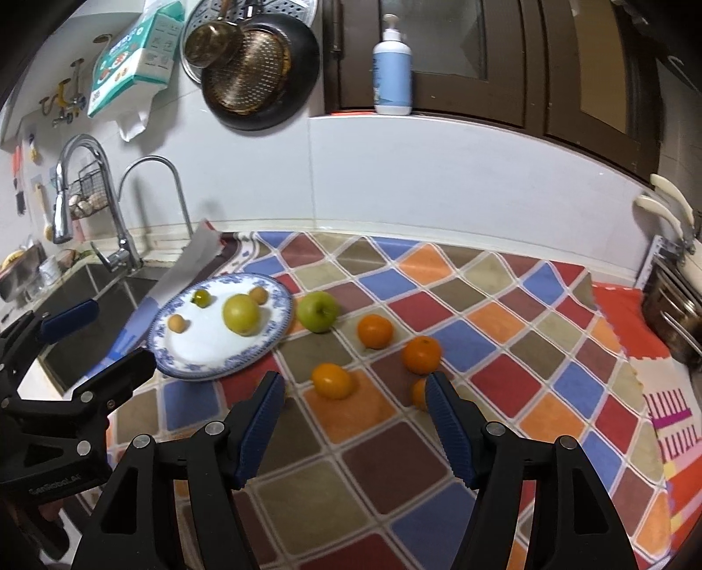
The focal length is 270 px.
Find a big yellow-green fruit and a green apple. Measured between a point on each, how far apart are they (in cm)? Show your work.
Big yellow-green fruit: pixel (240, 311), depth ≈ 29.8 cm
Green apple: pixel (318, 309), depth ≈ 30.4 cm
Difference in the image plane ≈ 9.3 cm
Depth difference = 30.4 − 29.8 = 0.6 cm
Straight-line distance = √(difference in the image plane² + depth difference²) = √(9.3² + 0.6²) = 9.3 cm
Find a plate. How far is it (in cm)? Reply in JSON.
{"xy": [208, 351], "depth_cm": 29.5}
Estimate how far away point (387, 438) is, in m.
0.217
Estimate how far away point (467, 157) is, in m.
0.353
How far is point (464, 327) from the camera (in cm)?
32.9
